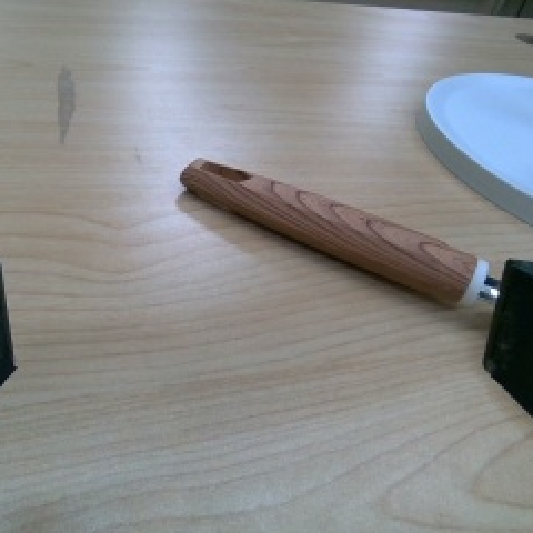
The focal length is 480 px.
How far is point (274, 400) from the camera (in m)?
0.14
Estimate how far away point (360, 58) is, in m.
0.37
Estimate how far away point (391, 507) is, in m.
0.12
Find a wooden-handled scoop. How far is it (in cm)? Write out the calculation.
Position in the image: (336, 227)
Opposite edges: (331, 257), (351, 208)
Size in pixels = √((351 − 331)² + (257 − 208)²) = 53 px
True size ≈ 2.0 cm
Depth = focal length × true size ÷ size in pixels = 480 × 2.0 ÷ 53 = 18.1 cm
